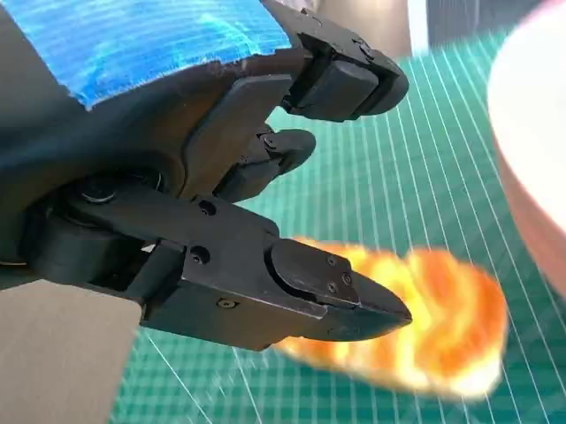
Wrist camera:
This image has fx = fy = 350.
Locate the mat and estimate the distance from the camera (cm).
[416, 203], 22.1 centimeters

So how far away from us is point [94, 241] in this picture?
about 5.9 centimeters

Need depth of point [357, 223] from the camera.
about 22.6 centimeters

